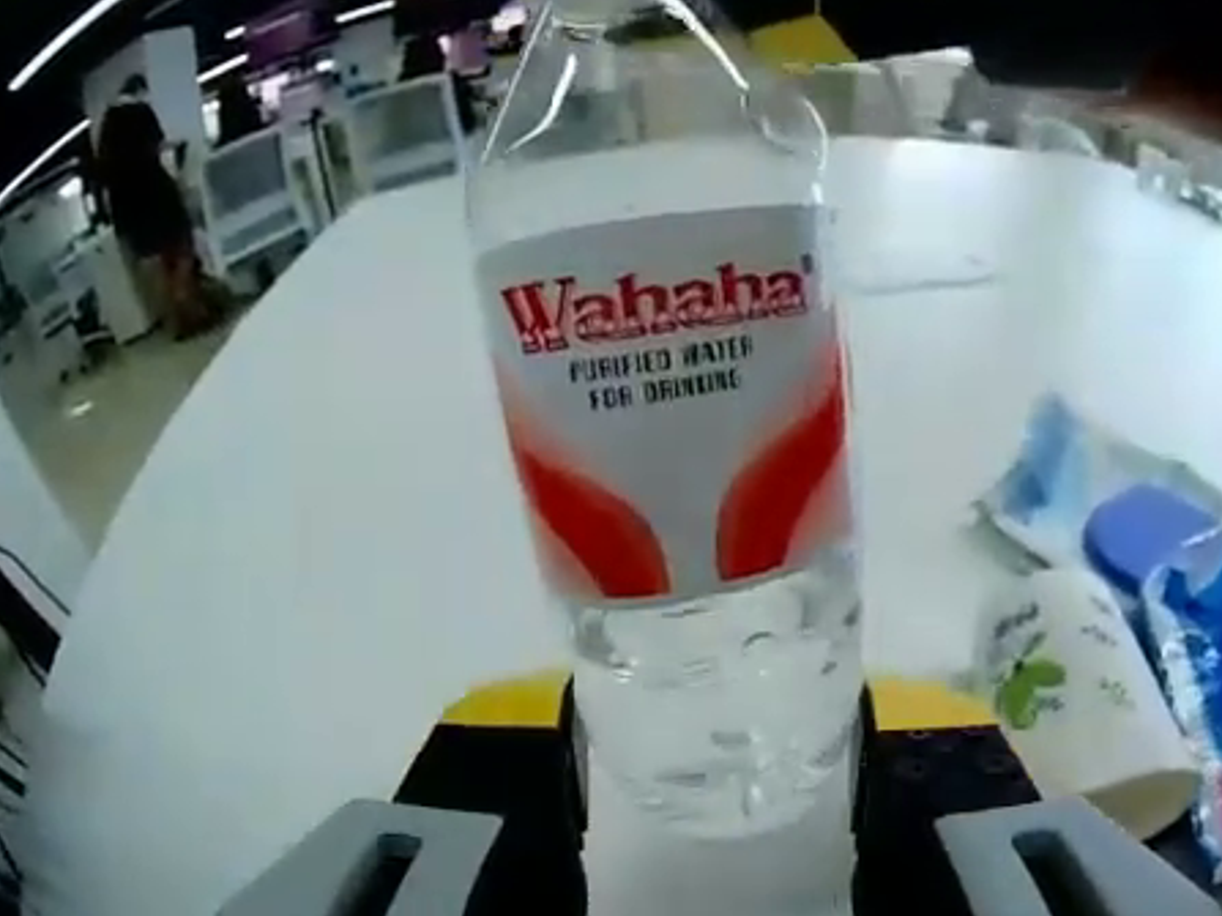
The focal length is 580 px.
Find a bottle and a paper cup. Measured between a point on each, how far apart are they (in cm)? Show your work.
Bottle: at (660, 438), depth ≈ 6.8 cm
Paper cup: at (1081, 706), depth ≈ 10.9 cm
Difference in the image plane ≈ 12.0 cm
Depth difference = 10.9 - 6.8 = 4.1 cm
Total distance = sqrt(difference in the image plane^2 + depth difference^2) = sqrt(12.0^2 + 4.1^2) = 12.7 cm
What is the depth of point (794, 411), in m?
0.070
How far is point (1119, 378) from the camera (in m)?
0.325
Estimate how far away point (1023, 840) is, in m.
0.051
